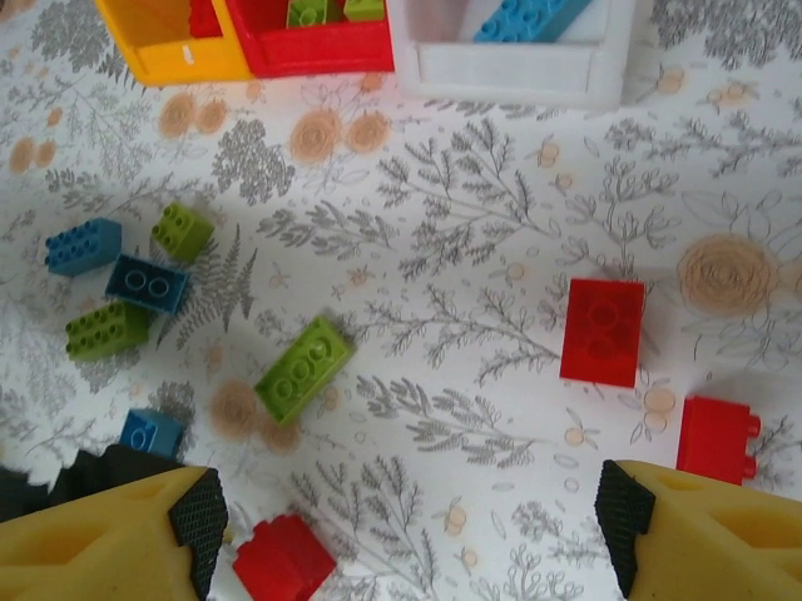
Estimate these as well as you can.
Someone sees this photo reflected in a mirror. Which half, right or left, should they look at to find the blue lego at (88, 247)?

Right.

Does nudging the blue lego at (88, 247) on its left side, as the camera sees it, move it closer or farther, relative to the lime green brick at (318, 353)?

Closer.

